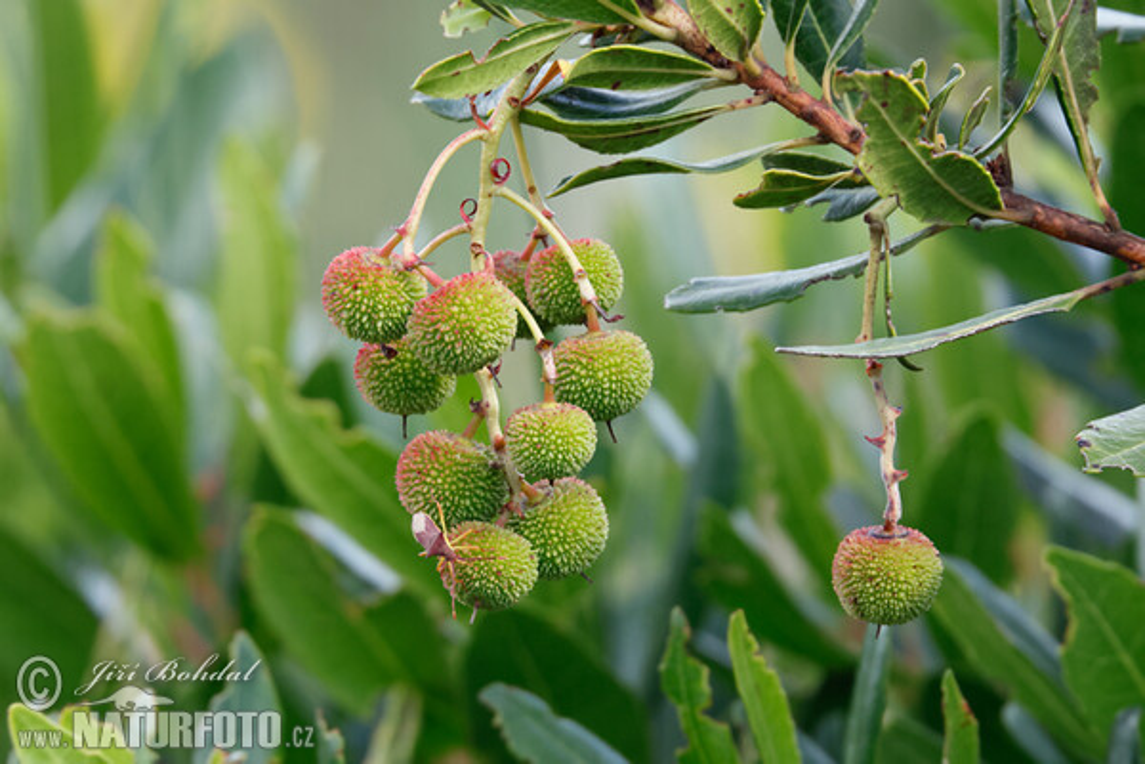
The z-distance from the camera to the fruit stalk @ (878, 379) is 0.27 m.
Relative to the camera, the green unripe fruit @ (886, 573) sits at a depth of 0.27 m.
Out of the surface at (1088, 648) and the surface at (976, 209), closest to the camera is the surface at (976, 209).
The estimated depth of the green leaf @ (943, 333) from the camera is 0.26 m.
